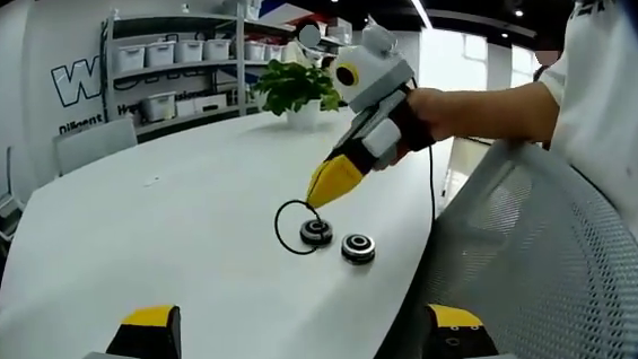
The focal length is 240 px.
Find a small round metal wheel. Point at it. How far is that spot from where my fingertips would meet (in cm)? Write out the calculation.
Where the fingertips would meet: pixel (318, 312), depth ~ 11.6 cm
Small round metal wheel: pixel (357, 246), depth ~ 28.2 cm
Ahead = object depth - fingertip depth = 28.2 - 11.6 = 16.6 cm
Right of the fingertips ~ 5.1 cm
Down from the fingertips ~ -0.3 cm
Distance = sqrt(ahead**2 + right**2 + down**2) = sqrt(16.6**2 + 5.1**2 + (-0.3)**2) = 17.4 cm
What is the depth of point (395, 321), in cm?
20.8
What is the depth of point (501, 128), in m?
0.217
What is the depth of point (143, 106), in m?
1.886
